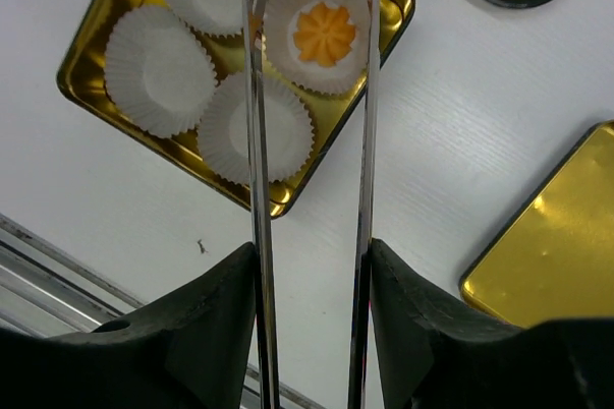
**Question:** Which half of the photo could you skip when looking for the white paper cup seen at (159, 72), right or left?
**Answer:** right

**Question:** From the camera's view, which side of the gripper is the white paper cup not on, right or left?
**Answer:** right

